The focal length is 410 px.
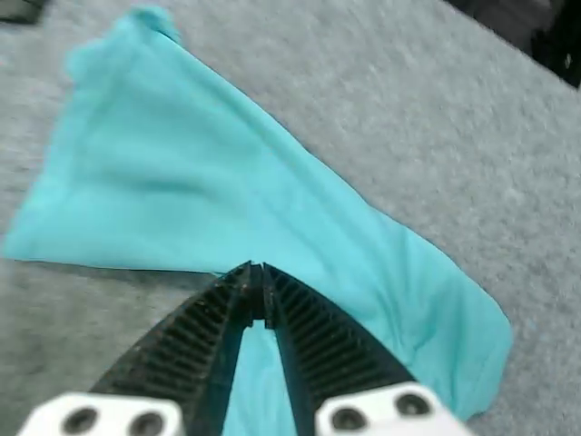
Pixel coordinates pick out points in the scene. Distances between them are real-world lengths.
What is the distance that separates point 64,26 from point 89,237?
15.5cm

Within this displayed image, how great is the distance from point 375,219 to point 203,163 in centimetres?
12.6

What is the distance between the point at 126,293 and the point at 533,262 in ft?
0.909

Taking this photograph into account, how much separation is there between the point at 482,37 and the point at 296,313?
1.004ft

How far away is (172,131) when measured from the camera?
288 millimetres

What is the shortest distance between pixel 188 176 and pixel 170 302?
0.278 feet

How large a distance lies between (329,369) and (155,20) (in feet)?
0.952

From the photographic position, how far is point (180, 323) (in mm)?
102

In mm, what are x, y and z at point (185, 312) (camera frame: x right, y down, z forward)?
(-26, 26, 106)

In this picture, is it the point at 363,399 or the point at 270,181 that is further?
the point at 270,181

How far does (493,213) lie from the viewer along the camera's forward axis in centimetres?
29.4

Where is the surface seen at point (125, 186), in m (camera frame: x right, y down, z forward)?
(-0.107, -0.017, 0.278)

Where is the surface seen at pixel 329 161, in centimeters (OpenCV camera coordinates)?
(3.2, -3.6, 29.4)

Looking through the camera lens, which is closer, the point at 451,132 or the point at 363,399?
the point at 363,399

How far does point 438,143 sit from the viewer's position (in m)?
0.301

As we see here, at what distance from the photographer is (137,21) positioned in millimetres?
296

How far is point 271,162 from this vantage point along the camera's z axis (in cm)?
29.2

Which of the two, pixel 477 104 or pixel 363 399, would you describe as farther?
pixel 477 104

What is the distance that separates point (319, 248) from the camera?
283 mm

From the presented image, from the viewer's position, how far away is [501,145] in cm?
30.4

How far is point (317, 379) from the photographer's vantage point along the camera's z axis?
0.086 m
